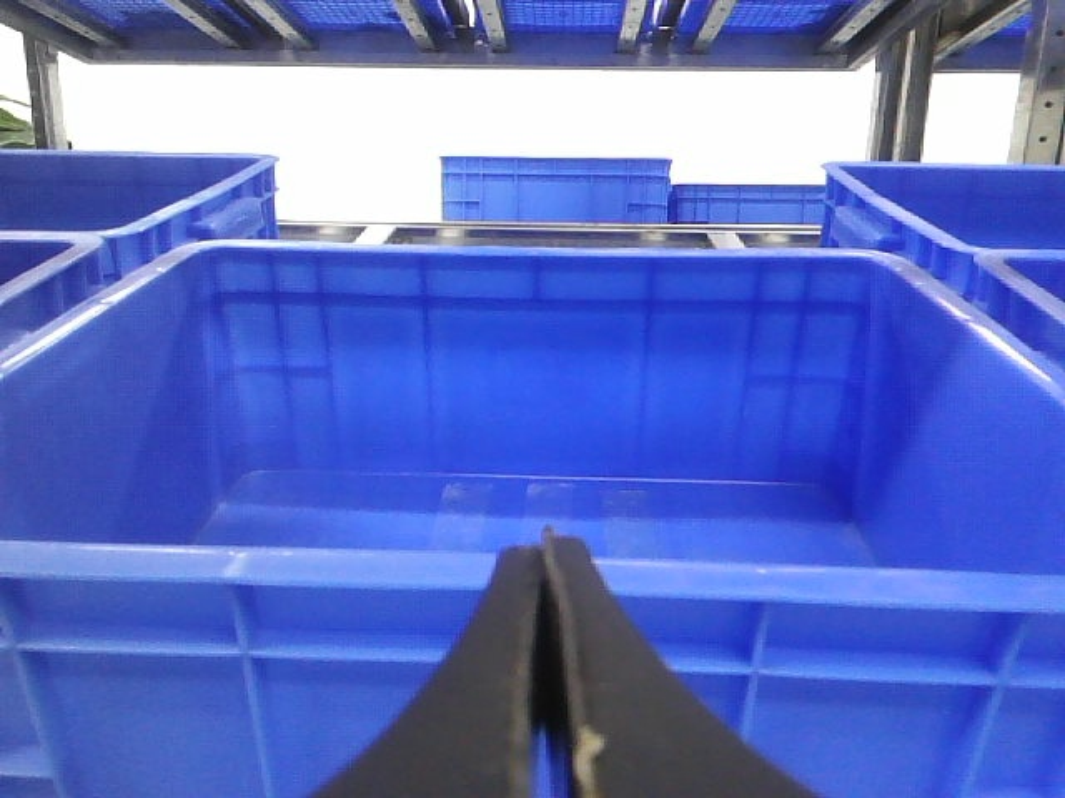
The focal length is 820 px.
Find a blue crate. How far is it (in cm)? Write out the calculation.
Location: (486, 190)
Opposite edges: (443, 188), (667, 191)
Span in pixels = sqrt((667 - 443)^2 + (191 - 188)^2) = 224 px
Real span: about 42.3 cm
Distance = focal length * real span / span in pixels = 820 * 42.3 / 224 = 154.8 cm
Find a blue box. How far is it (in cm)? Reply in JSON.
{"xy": [275, 449], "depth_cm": 55.5}
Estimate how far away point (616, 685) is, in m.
0.08
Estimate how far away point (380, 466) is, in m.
0.56
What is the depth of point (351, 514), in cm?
52.0
